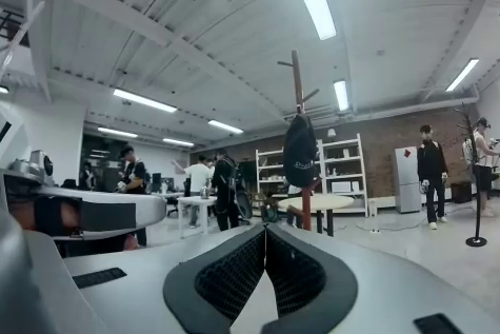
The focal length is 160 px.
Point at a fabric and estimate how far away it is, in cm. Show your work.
Pixel: (301, 171)
Edge pixels: (297, 115), (302, 186)
Apparent size = √((302 − 297)² + (186 − 115)²) = 71 px
Real size ≈ 27.2 cm
Distance from the camera = focal length × real size ÷ apparent size = 160 × 27.2 ÷ 71 = 61.3 cm
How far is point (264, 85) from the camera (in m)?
3.052
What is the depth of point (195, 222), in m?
3.311
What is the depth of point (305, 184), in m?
0.590
